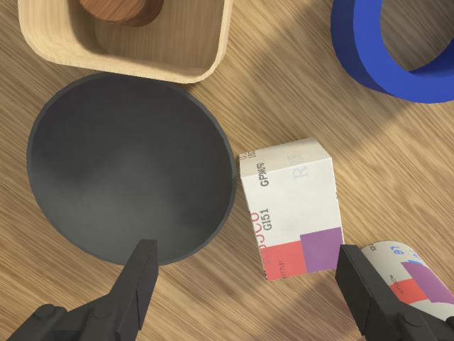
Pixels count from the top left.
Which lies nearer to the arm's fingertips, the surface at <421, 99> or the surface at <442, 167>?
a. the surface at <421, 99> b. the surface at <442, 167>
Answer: a
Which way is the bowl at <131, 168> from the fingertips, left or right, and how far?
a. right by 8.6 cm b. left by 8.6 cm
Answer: b
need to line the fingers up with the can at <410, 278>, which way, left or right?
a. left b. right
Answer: b
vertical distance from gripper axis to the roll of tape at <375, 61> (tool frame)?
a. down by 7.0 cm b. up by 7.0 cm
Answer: b
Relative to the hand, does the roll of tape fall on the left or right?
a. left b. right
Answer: b
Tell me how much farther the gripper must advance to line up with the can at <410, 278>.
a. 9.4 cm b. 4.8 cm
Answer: a
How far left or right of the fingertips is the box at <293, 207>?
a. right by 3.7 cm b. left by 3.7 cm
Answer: a
